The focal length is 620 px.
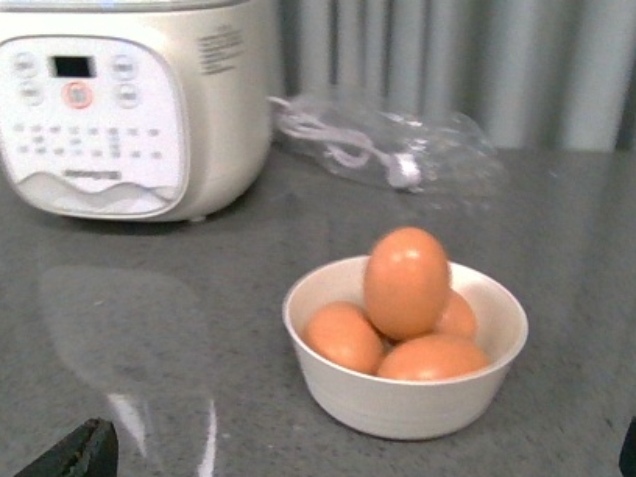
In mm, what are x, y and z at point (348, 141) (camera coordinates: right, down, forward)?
(31, -97, 638)

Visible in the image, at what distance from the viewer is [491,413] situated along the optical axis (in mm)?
309

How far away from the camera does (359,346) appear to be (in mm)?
297

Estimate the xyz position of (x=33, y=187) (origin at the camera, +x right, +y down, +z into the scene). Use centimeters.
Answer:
(-21.9, -3.9, 47.9)

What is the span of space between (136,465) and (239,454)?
4.7 cm

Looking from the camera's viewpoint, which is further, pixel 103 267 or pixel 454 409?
pixel 103 267

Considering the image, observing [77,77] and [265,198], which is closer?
[77,77]

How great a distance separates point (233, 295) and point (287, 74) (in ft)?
1.236

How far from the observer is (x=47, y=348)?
35.9 centimetres

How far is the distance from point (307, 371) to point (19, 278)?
0.836 feet

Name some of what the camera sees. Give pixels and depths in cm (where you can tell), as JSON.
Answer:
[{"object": "white bowl", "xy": [407, 387], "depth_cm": 26.0}, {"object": "cable", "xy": [404, 167]}]

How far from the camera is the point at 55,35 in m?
0.426

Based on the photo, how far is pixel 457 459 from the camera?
28.0 cm

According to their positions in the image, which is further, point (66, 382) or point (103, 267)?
point (103, 267)

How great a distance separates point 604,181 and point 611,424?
377 millimetres

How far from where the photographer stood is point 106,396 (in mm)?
319

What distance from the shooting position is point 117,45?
0.423 meters

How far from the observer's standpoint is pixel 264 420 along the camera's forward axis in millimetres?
304
